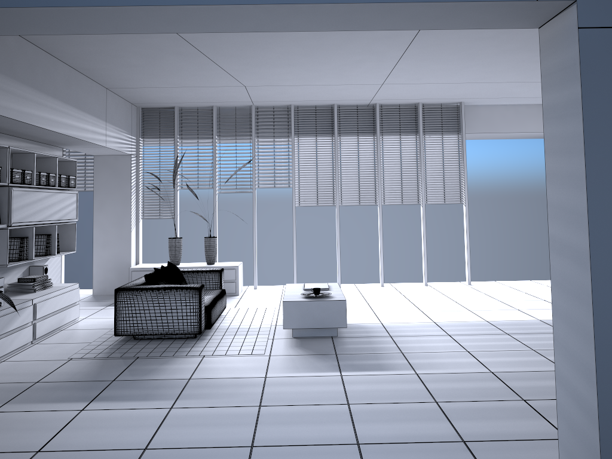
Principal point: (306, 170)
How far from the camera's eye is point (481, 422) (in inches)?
128

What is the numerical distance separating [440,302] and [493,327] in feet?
5.08

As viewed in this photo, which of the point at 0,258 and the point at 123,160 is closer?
the point at 0,258

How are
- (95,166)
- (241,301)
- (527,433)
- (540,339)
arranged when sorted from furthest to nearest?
(95,166) → (241,301) → (540,339) → (527,433)

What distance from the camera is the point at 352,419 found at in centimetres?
335

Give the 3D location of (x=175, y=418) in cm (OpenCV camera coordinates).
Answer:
(-84, 160, 340)

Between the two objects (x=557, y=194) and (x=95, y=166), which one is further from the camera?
(x=95, y=166)

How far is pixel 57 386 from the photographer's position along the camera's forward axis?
4051mm

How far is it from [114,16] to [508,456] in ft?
9.81

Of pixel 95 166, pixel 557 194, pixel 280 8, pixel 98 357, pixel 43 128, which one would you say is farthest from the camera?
pixel 95 166

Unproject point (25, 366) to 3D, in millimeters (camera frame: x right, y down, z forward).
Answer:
(-2447, 1707, 4593)

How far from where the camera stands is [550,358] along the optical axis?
180 inches

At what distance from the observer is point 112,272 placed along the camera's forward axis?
8.37 m

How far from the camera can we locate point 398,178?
892cm

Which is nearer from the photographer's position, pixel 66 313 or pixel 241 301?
pixel 66 313

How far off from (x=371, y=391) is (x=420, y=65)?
13.3 ft

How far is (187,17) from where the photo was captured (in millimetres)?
2393

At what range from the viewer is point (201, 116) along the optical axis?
8.95 metres

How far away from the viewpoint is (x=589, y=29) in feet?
8.64

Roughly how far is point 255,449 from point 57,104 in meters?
4.49

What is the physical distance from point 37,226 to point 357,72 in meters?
4.27

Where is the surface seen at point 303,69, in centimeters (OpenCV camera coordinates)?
(-3, -127, 657)

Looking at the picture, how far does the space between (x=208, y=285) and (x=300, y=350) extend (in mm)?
2180
